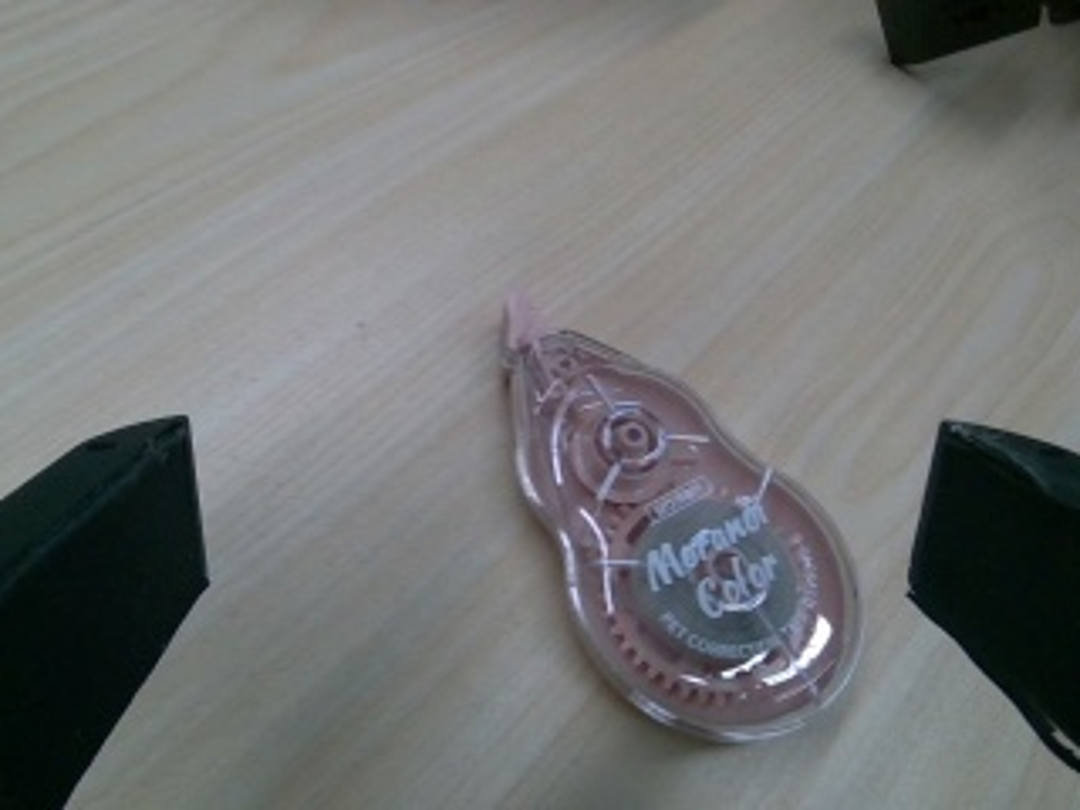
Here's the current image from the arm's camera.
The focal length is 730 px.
Q: The pink correction tape dispenser: how long? Measure in centimeters. Leave out the unit.
A: 7.5
Q: How far away does the pink correction tape dispenser sit from the point where this was shot? Measure in centimeters. Leave out the unit.
A: 12.4
